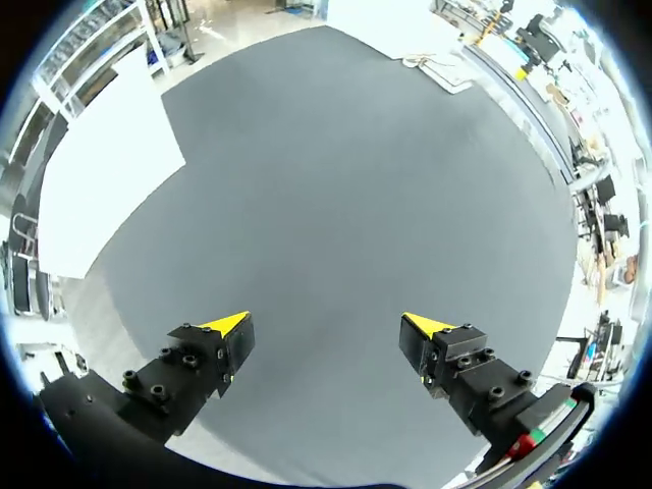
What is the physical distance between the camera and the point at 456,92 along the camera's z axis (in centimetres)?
44.4

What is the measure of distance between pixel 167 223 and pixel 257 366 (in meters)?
0.269

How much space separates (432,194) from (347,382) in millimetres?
344

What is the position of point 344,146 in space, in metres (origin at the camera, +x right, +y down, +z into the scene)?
(0.033, -0.169, 0.349)

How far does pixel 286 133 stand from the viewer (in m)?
0.343

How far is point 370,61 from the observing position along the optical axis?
42.3cm

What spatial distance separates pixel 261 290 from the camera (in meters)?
0.288

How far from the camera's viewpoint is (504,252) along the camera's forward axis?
0.345 metres

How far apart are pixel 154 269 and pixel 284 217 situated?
0.791 ft

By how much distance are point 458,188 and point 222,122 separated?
481mm

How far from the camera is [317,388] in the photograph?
0.265 metres

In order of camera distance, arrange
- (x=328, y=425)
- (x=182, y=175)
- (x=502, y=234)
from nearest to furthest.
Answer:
1. (x=328, y=425)
2. (x=182, y=175)
3. (x=502, y=234)

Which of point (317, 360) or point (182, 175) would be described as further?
point (182, 175)

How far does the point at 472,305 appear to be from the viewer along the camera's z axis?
31.4 centimetres

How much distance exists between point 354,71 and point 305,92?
15.6cm

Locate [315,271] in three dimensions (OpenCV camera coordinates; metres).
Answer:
(-0.015, 0.040, 0.301)

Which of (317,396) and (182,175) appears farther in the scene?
(182,175)

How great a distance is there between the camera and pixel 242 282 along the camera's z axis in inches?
11.33

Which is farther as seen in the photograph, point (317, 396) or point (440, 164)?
point (440, 164)

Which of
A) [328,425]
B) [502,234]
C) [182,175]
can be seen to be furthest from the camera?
[502,234]

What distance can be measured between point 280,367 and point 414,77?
2.370ft

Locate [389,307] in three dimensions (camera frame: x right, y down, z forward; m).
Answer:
(0.095, 0.095, 0.301)

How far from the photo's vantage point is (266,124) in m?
0.343
